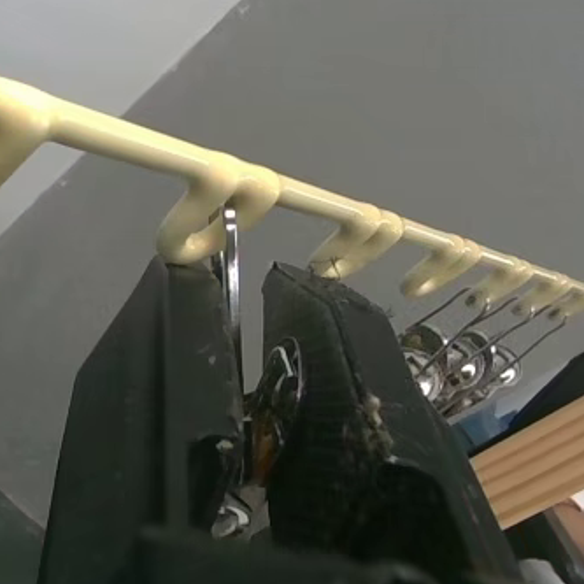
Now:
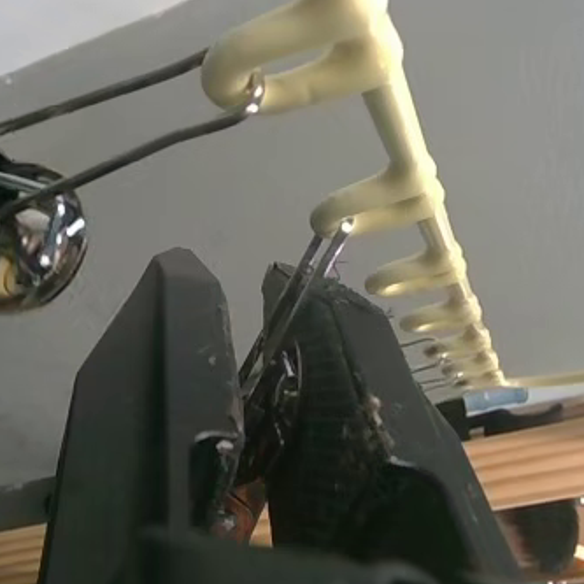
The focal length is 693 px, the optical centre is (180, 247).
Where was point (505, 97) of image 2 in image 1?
[537, 8]
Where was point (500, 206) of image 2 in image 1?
[576, 117]
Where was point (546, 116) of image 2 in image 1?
out of view
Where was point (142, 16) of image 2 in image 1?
[161, 75]
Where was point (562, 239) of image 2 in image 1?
out of view
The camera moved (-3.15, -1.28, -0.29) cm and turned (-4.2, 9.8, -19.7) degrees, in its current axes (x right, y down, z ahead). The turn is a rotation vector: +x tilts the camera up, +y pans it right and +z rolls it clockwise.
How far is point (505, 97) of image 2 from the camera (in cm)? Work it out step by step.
Match in image 1: (537, 8)
Lens distortion: too large to triangulate
Estimated depth ≈ 60.2 cm
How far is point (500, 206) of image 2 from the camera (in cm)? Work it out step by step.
Match in image 1: (576, 117)
Lens distortion: too large to triangulate
Estimated depth ≈ 60.9 cm
